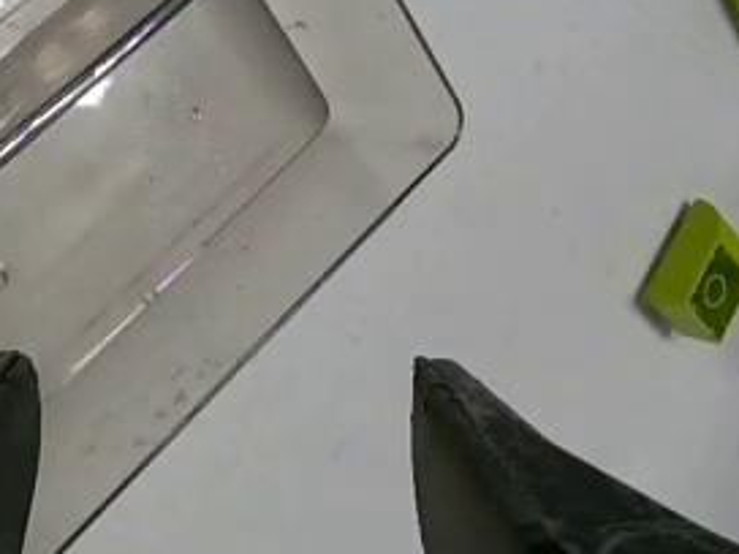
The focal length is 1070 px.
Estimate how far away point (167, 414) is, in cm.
25.9
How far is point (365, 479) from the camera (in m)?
0.365
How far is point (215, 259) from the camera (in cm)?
31.7
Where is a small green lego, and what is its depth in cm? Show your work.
Pixel: (705, 270)
Opposite edges: (674, 329), (729, 226)
Span in pixels = √((729 − 674)² + (329 − 226)²) = 117 px
Actual span ≈ 4.6 cm
Depth = focal length × actual span / span in pixels = 1070 × 4.6 / 117 = 42.1 cm
